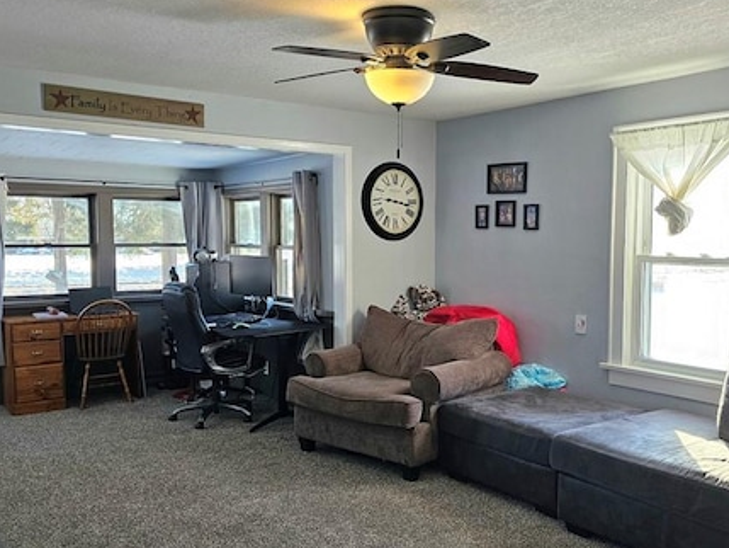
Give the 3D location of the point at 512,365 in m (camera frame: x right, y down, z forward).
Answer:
(1.00, 0.61, 4.67)

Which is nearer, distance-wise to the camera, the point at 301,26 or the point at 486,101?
the point at 301,26

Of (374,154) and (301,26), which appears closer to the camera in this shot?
(301,26)

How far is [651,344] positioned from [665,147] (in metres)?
1.18

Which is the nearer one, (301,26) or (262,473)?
(301,26)

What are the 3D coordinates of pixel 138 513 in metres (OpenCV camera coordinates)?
(-1.16, 1.23, 3.67)

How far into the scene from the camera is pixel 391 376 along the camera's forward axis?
4.78m

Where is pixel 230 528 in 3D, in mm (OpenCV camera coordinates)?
(-649, 1235, 3436)

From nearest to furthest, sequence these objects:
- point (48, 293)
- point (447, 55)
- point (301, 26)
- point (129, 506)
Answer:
1. point (447, 55)
2. point (301, 26)
3. point (129, 506)
4. point (48, 293)

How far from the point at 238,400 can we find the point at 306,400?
65.2 inches

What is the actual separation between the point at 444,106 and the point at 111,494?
10.6 ft

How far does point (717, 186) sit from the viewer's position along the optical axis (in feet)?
12.6

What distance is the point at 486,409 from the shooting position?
397 cm

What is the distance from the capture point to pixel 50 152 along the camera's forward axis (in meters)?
6.27

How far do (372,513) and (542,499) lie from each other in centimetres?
87

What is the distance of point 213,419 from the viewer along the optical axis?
5.58 metres

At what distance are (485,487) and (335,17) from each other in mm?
2580

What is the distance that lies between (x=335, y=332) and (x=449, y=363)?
125cm

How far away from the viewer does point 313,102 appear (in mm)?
4941

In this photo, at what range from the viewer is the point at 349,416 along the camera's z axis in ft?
14.0

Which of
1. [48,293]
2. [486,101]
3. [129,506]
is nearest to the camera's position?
[129,506]

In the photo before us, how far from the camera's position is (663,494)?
2848mm

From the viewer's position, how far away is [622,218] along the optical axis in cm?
426
